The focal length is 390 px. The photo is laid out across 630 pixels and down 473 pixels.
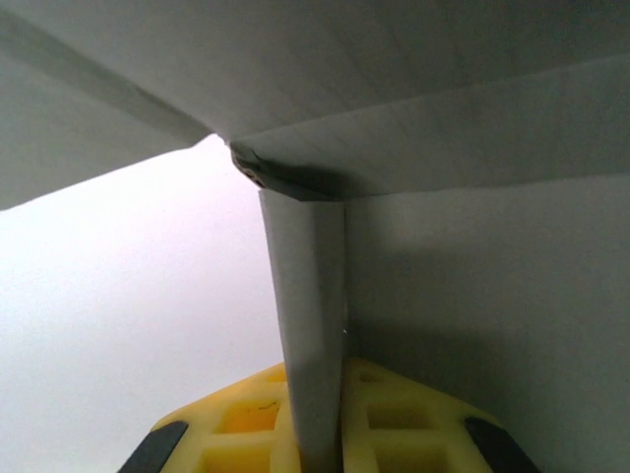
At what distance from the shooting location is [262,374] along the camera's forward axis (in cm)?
8.1

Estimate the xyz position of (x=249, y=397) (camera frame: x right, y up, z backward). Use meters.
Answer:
(-0.012, -0.030, -0.072)

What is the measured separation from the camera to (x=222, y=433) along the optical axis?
2.58 inches

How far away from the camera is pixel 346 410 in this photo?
0.221 feet

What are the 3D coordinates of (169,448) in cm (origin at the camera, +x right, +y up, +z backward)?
(-2.2, -3.2, -5.8)

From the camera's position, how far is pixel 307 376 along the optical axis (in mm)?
63

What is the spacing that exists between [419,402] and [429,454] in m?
0.012

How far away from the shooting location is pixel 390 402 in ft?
0.231

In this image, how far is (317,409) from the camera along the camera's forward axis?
0.063m

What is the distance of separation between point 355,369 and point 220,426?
3.1 cm

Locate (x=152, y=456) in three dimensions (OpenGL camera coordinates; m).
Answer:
(-0.024, -0.032, -0.056)

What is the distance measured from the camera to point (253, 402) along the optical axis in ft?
0.235

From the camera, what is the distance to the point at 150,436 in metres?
0.061

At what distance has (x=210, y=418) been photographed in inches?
2.59
